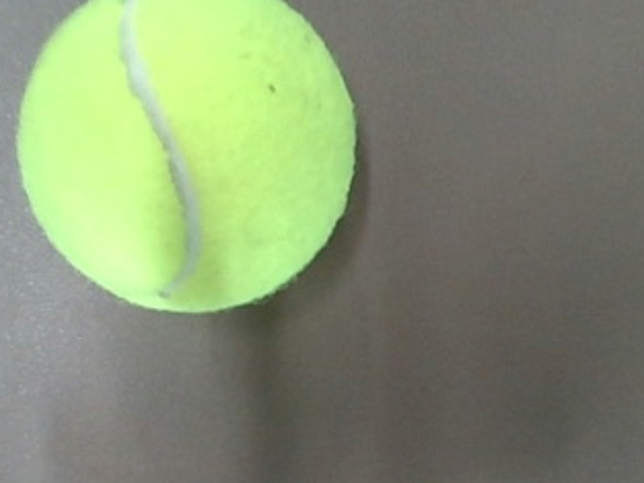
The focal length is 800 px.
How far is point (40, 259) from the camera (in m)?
0.191
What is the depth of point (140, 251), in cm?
14.0
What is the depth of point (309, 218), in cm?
14.4
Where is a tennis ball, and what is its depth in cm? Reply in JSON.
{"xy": [188, 118], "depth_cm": 13.2}
